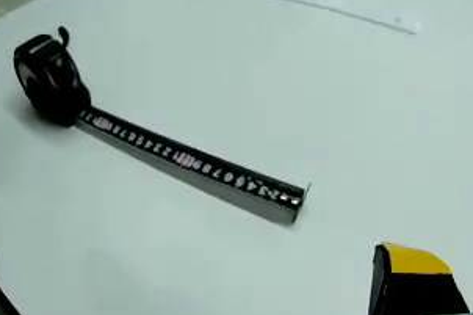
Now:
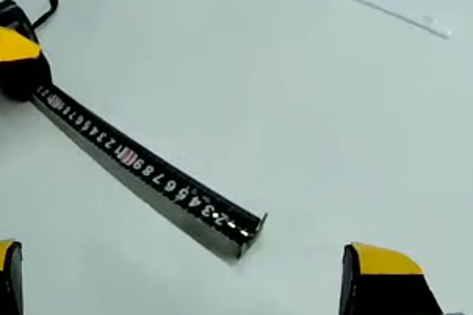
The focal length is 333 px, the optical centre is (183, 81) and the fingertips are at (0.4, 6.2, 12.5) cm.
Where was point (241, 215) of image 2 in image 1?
[289, 189]
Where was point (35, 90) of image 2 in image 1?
[78, 114]
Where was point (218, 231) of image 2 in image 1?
[276, 203]
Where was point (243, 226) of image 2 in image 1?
[293, 197]
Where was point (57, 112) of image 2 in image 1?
[106, 131]
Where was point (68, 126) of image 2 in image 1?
[121, 142]
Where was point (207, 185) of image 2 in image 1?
[258, 172]
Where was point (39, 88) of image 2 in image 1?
[82, 113]
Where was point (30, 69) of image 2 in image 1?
[72, 97]
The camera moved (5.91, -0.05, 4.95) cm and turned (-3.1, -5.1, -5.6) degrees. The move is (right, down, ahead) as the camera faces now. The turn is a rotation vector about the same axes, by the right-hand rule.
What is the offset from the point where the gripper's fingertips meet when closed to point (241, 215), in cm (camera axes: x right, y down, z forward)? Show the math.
In image 1: (289, 189)
Lens distortion: too large to triangulate
Depth by eye ≈ 17.8 cm
Right of the camera ≈ 3.3 cm
Down from the camera ≈ 7.7 cm
From the fingertips = (right, down, depth) - fingertips = (3.3, 7.7, 17.8) - (0.4, 6.2, 12.5) = (2.9, 1.5, 5.3) cm
Between the fingers? no
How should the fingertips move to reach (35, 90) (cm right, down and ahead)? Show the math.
In image 1: (78, 114)
Lens distortion: too large to triangulate
Depth by eye ≈ 28.8 cm
Right of the camera ≈ -13.8 cm
Down from the camera ≈ 0.8 cm
From the fingertips = (right, down, depth) - fingertips = (-13.8, 0.8, 28.8) - (0.4, 6.2, 12.5) = (-14.2, -5.4, 16.3) cm
Between the fingers? no
